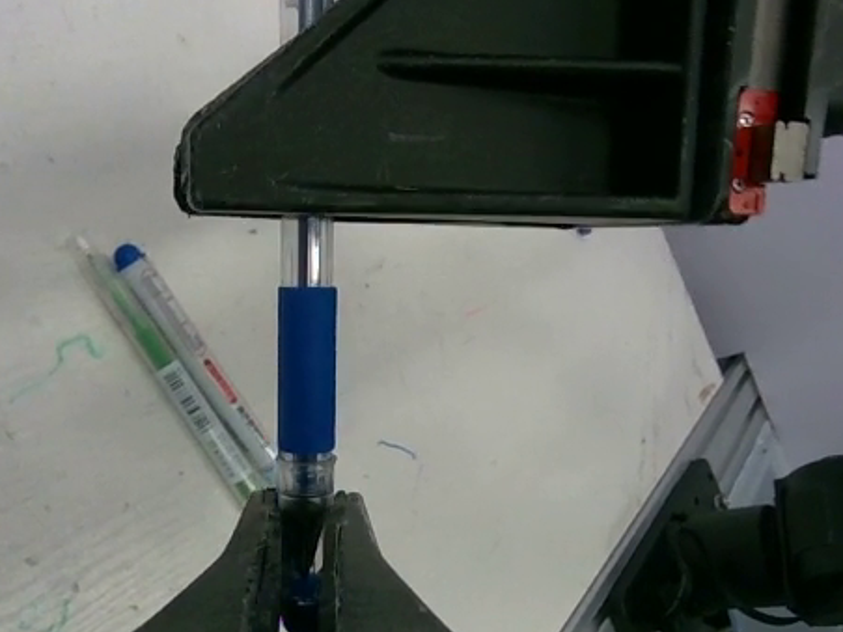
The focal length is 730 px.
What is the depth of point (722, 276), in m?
0.677
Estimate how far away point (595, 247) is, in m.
0.538
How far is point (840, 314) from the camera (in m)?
0.634
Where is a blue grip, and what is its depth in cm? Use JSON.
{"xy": [304, 306], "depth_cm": 12.0}
